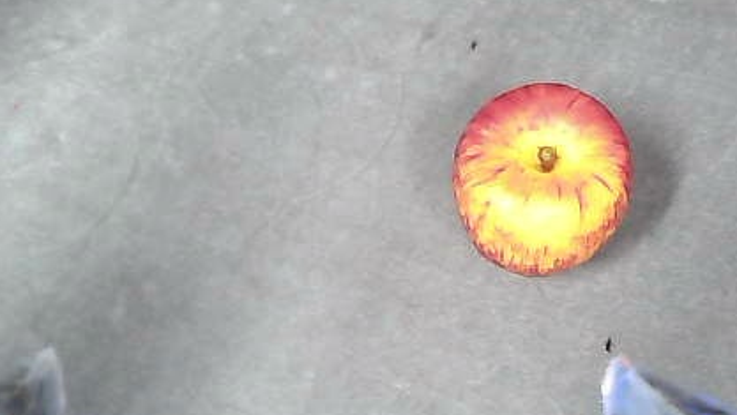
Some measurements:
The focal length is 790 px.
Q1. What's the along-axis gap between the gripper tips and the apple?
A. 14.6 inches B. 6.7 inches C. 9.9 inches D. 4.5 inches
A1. B

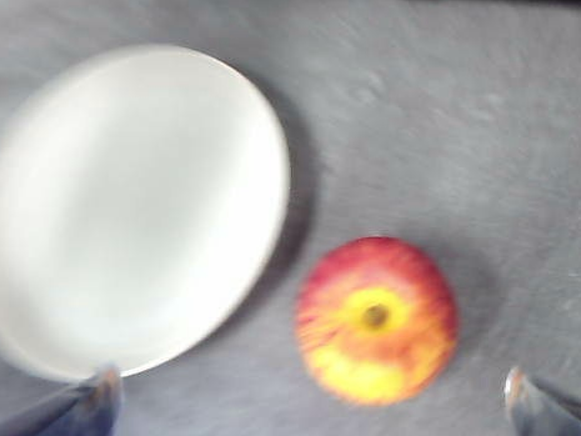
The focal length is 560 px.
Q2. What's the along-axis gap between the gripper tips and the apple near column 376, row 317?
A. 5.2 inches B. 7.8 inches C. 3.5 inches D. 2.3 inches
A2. C

